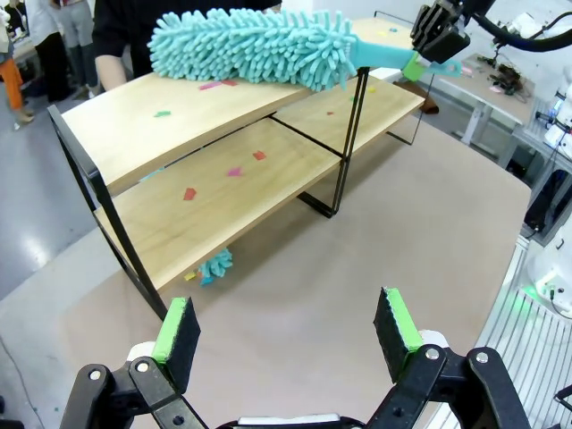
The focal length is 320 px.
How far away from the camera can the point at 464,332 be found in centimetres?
52.7

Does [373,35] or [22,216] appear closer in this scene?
[373,35]

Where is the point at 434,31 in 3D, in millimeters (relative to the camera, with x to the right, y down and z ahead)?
(173, -217, 304)

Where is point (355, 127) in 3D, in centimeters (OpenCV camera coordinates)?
(12.3, -16.2, 54.9)

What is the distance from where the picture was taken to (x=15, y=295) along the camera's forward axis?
124.1 cm

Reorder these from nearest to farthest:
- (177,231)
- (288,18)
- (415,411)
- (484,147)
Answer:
(415,411)
(288,18)
(177,231)
(484,147)

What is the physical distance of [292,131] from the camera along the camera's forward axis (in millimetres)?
637

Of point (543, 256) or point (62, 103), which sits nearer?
point (543, 256)

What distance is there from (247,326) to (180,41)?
44.9 cm

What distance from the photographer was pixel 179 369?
0.341 ft

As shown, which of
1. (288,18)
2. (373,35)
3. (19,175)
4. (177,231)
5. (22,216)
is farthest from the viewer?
(19,175)

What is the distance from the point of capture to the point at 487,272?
0.62m

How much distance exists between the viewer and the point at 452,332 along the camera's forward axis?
52.9cm

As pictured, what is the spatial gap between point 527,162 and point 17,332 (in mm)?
3454

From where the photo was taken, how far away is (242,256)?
62.8 cm

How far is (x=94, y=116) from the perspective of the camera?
1.080 feet

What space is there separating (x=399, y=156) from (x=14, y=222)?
222.8 centimetres

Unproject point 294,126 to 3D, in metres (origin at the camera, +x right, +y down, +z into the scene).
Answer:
(0.018, -0.193, 0.655)

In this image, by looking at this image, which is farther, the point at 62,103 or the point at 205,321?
the point at 62,103

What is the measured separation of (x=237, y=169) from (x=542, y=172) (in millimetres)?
1785

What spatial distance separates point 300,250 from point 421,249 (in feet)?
0.86

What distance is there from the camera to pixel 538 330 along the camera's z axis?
25.95 inches

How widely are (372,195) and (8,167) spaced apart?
2.75 metres
